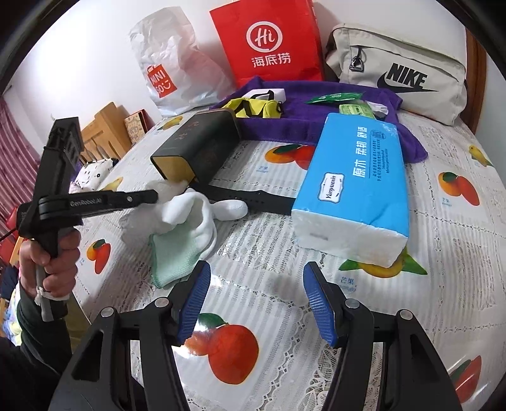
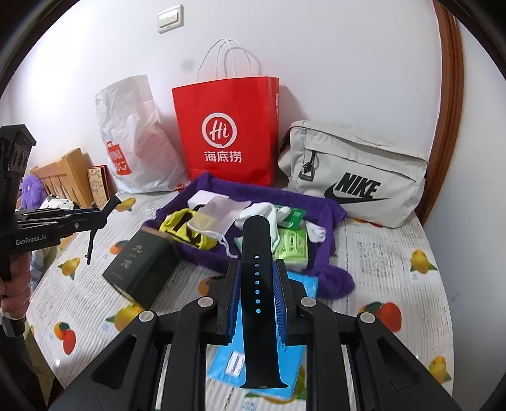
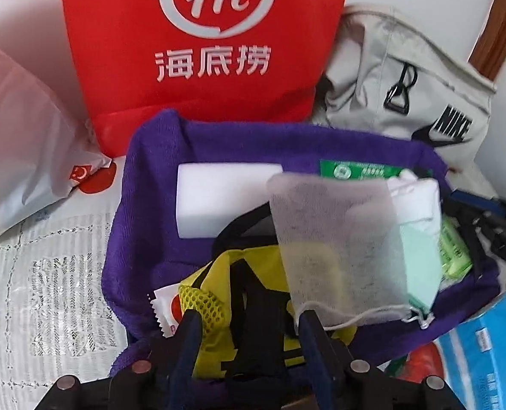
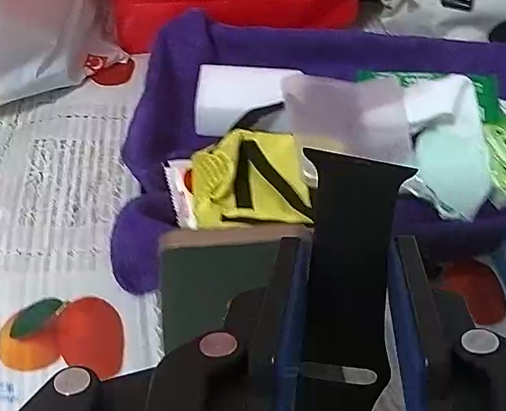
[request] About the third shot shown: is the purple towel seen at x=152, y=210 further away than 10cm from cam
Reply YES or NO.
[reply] YES.
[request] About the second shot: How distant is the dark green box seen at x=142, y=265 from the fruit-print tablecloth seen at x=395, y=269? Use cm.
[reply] 42.2cm.
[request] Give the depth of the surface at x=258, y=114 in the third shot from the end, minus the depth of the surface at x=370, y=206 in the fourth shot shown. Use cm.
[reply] 23.8cm.
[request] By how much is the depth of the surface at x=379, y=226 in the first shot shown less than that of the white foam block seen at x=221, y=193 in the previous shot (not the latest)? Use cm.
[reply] 7.2cm.
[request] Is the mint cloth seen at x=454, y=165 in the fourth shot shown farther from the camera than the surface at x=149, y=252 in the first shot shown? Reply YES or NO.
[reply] YES.
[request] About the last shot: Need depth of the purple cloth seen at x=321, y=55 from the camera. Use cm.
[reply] 40.1cm.
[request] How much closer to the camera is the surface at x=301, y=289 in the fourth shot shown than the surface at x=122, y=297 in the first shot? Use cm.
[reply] 7.0cm.
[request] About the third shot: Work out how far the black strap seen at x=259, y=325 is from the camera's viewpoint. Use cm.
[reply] 11.9cm.
